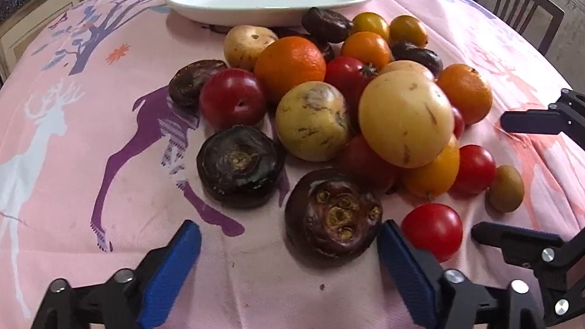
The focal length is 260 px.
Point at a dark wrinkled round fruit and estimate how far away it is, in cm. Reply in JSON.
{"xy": [240, 163], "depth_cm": 11.9}
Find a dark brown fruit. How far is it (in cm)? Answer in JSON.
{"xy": [186, 85], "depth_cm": 14.6}
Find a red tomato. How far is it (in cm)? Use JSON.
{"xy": [433, 227], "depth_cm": 9.6}
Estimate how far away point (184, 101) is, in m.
0.148
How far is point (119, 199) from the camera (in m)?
0.126
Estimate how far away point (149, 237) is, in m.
0.115
